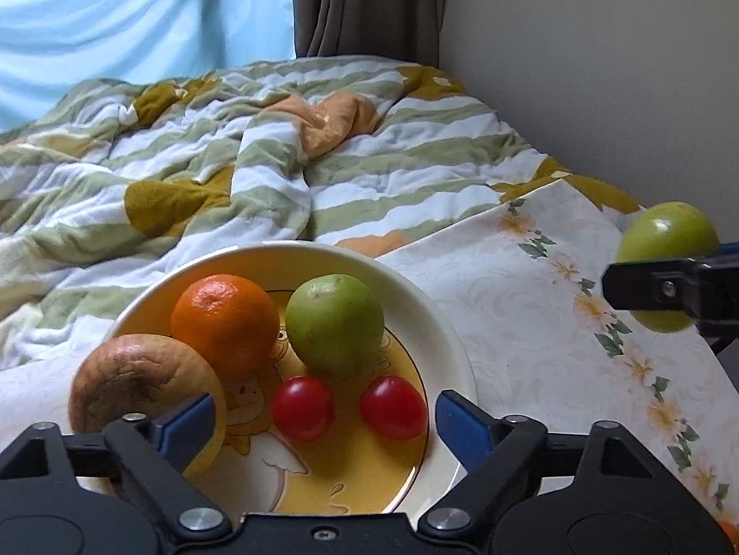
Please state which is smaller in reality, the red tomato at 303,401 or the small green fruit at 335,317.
the red tomato
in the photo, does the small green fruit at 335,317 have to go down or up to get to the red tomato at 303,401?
down
